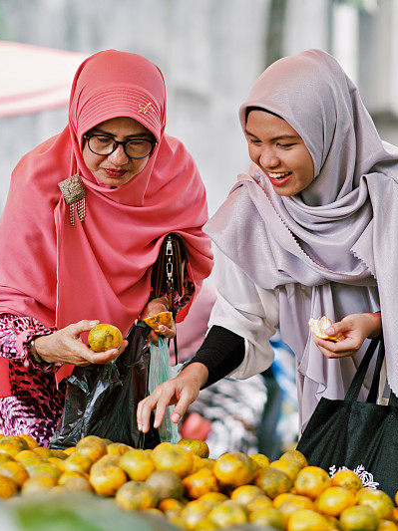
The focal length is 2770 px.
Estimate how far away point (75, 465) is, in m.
4.28
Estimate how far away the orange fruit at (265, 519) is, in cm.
408.3
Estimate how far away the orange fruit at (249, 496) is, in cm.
418.8
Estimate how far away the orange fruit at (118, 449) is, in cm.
435.7
